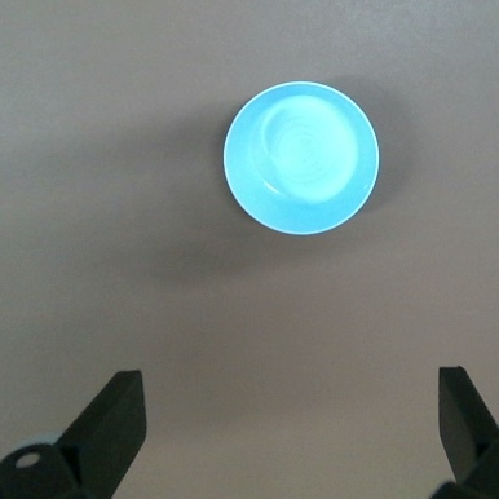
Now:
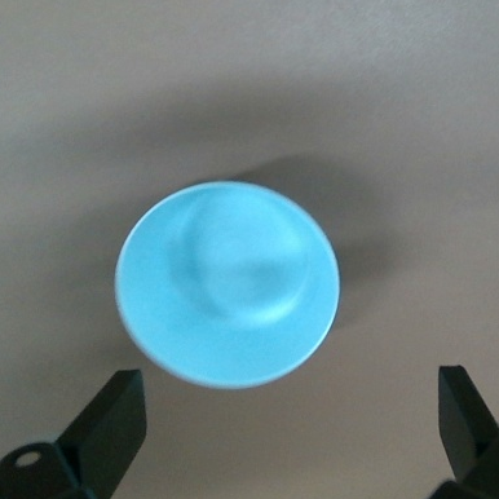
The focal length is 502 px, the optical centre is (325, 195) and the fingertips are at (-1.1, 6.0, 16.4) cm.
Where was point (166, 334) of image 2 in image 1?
[249, 196]
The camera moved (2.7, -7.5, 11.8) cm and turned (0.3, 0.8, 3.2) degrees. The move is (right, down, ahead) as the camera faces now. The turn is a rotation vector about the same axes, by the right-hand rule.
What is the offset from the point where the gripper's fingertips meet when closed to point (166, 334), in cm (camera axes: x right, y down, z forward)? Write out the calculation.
In image 1: (249, 196)
Lens distortion: small
With the camera's turn undone = (249, 196) rotated by (-0.3, -0.8, -3.2) degrees = (242, 203)
Parallax in y = 203 - 334 = -131 px
Pixels from centre = 203 - 195 = 8 px
Depth = (focal length × move down - pixels from centre × move ahead) / parallax = (502 × (-7.5) - 8 × 11.8) / (-131) = (-3765 - 94.4) / (-131) = -3859.4 / (-131) = 29.5 cm
Right of the camera = (x - centre x) × depth / focal length = (166 - 325) × 29.5 / 502 = -9.3 cm
Down from the camera = (y - centre y) × depth / focal length = (334 - 195) × 29.5 / 502 = 8.2 cm
From the fingertips = (right, down, depth) - fingertips = (-9.3, 8.2, 29.5) - (-1.1, 6.0, 16.4) = (-8.2, 2.2, 13.1) cm
Between the fingers? no
